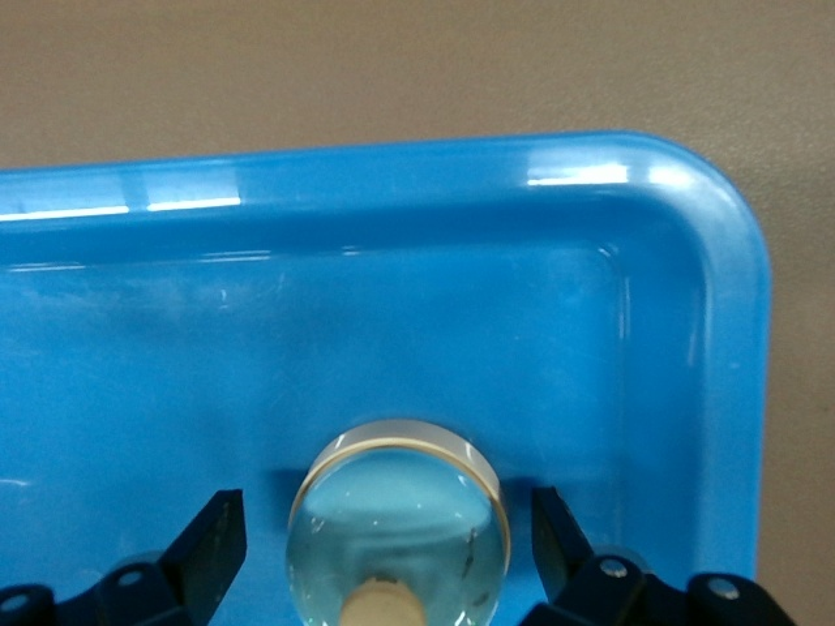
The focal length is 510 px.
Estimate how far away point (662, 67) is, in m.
0.134
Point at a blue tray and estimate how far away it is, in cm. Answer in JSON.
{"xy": [392, 194], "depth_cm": 11.3}
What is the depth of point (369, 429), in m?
0.148
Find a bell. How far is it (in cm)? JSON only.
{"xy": [398, 522], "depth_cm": 12.1}
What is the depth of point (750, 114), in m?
0.134
